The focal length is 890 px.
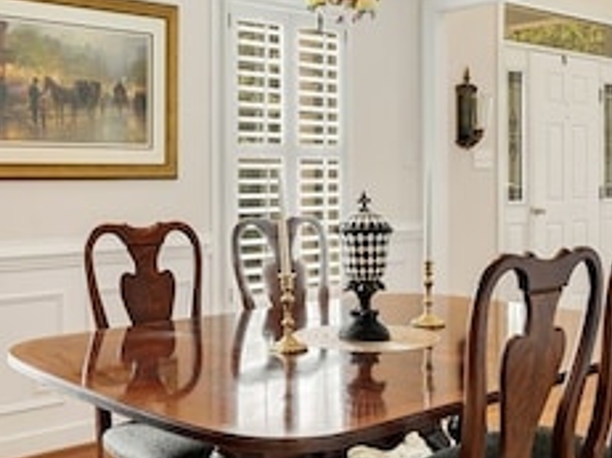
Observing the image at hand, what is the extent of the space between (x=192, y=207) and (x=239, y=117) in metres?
0.56

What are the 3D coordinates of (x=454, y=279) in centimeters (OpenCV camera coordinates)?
(95, 32, 581)

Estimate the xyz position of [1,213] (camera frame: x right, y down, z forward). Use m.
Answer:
(-1.32, -0.07, 3.81)

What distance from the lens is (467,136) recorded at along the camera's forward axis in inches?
228

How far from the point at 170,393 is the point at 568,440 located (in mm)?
852

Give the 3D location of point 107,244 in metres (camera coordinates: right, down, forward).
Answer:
(-0.93, 0.07, 4.14)

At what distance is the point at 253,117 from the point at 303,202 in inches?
23.5

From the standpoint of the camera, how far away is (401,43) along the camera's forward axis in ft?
18.1

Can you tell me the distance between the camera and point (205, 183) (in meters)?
4.54

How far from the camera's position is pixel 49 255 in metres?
3.96

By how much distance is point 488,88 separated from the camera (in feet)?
20.0

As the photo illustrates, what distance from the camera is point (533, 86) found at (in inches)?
256

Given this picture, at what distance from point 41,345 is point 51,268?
1.52m

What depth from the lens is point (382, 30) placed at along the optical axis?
541 cm

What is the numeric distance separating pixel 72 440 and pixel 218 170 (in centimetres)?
149

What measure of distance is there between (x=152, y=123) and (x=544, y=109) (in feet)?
11.3

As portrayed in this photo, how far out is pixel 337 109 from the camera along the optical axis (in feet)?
17.0

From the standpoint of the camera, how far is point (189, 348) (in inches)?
98.1
